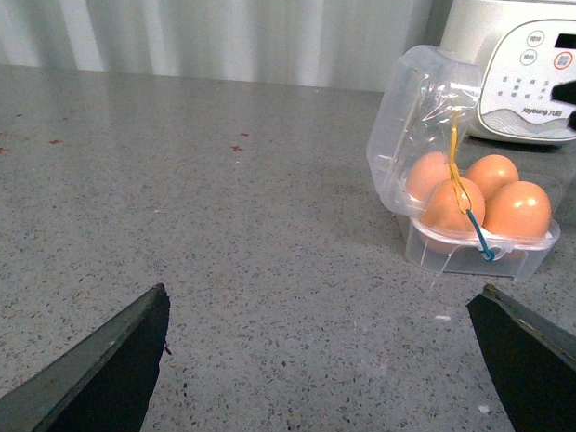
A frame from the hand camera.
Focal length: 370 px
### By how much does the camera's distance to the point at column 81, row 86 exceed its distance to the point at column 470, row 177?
0.346 m

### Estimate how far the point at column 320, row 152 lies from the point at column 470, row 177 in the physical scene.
0.190 m

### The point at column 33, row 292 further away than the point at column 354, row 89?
no

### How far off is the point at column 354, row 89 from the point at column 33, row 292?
0.659 m

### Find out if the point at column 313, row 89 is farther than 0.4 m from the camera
yes

